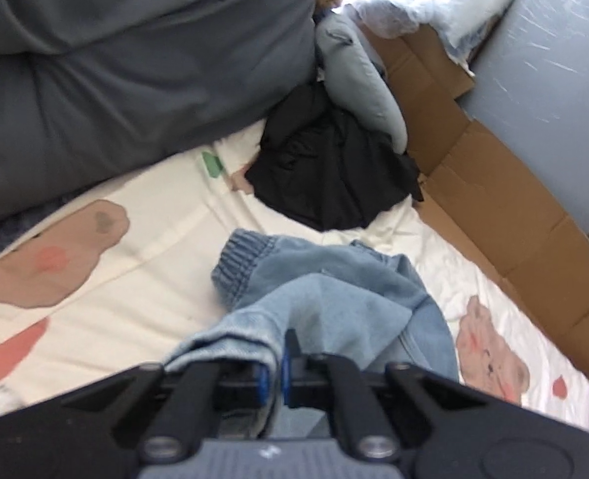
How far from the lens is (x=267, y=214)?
0.51m

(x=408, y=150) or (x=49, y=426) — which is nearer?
(x=49, y=426)

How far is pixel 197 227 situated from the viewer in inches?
17.82

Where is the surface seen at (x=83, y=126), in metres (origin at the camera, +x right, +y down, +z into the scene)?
(-0.235, -0.131, 0.357)

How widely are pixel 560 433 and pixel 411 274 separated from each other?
42.7 cm

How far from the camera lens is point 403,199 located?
609mm

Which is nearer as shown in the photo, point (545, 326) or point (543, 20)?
point (543, 20)

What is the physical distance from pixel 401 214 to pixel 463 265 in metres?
0.18

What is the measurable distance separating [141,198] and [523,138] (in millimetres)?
739

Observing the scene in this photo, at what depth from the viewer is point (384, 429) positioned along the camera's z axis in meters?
0.07

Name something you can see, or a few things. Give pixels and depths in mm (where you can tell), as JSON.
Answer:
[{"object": "cushion", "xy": [75, 42], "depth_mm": 293}, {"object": "light blue denim trousers", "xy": [337, 294]}, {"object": "bedsheet", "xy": [155, 319], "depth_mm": 359}]

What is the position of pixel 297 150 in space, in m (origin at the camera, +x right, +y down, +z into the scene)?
(0.006, -0.133, 0.548)

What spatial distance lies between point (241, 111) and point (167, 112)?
0.13 m

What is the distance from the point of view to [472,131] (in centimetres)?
71.6

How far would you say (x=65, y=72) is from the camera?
0.31 metres

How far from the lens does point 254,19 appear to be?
0.45 metres

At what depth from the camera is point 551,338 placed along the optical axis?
69.9 centimetres
